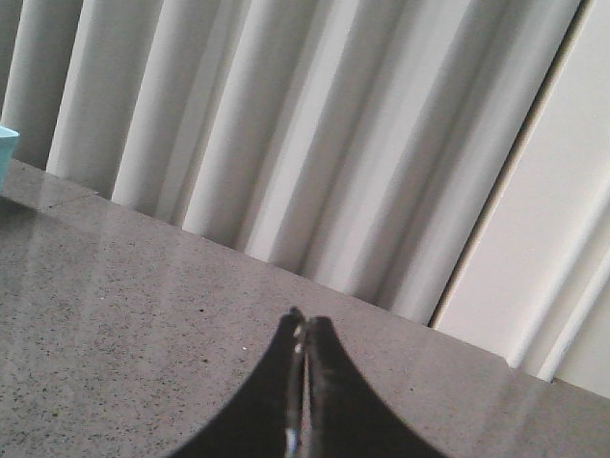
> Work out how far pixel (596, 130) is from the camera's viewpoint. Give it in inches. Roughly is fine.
Pixel (596, 130) is at a depth of 24in.
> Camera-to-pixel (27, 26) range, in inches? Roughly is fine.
Measured from the camera, pixel (27, 26) is 28in away.
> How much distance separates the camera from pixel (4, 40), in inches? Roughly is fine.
Pixel (4, 40) has a depth from the camera of 29in.
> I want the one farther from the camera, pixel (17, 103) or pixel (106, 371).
Between pixel (17, 103) and pixel (106, 371), the object deeper in the scene is pixel (17, 103).
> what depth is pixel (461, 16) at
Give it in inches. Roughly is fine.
From the viewpoint of this photo, pixel (461, 16) is 24in away.
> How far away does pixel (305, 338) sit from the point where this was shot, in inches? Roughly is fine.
Along the camera's viewing axis, pixel (305, 338) is 4in out.
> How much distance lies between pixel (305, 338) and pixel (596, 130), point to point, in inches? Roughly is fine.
Pixel (305, 338) and pixel (596, 130) are 26in apart.
